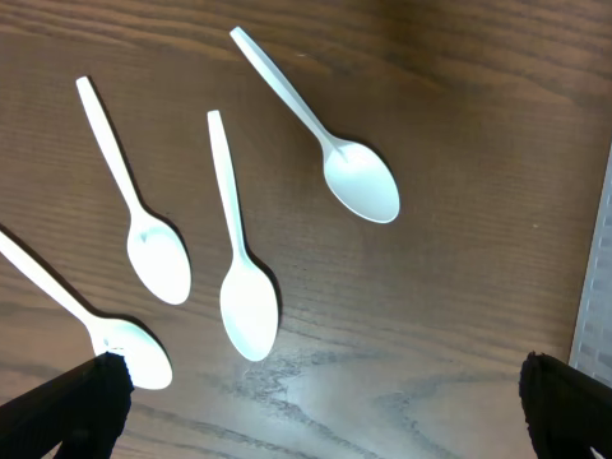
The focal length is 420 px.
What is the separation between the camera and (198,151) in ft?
0.93

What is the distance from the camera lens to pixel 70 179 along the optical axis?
0.29 m

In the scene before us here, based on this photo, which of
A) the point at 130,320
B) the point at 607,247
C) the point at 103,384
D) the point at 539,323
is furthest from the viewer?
the point at 130,320

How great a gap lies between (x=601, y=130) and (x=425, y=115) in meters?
0.12

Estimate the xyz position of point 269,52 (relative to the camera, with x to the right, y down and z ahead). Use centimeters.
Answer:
(-2.4, -12.0, 28.1)

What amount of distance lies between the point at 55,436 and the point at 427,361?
0.24 m

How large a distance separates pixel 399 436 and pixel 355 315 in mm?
87

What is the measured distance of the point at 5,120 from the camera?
0.29 m

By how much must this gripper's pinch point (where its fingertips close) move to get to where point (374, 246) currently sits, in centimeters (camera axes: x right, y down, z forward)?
(4.3, -2.2, 18.0)

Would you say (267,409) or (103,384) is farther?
(267,409)

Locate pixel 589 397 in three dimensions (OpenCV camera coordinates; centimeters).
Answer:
(4.9, 2.9, 6.9)

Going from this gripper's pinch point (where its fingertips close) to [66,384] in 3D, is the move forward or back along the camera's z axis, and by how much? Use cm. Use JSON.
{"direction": "back", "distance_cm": 1.8}

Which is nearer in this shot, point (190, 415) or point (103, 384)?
point (103, 384)

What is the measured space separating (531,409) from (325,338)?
195 millimetres

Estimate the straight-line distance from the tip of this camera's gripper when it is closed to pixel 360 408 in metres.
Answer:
0.20

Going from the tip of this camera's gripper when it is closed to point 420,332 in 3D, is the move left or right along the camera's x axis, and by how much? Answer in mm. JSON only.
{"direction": "right", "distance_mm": 74}

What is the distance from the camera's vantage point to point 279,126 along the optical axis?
0.920 ft

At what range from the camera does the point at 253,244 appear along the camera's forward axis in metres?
0.28

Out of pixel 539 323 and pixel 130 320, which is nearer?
pixel 539 323

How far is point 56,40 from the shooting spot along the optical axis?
0.959 ft

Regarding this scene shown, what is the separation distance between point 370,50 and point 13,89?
0.25 metres

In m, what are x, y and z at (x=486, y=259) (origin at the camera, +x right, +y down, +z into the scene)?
(0.120, 0.020, 0.270)

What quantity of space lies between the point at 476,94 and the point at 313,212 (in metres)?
0.13

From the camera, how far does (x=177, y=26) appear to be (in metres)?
0.29

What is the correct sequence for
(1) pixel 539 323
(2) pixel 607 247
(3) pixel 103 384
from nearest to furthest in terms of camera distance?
(3) pixel 103 384 < (2) pixel 607 247 < (1) pixel 539 323

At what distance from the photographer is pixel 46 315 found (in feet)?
0.96

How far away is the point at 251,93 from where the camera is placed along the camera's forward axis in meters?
0.28
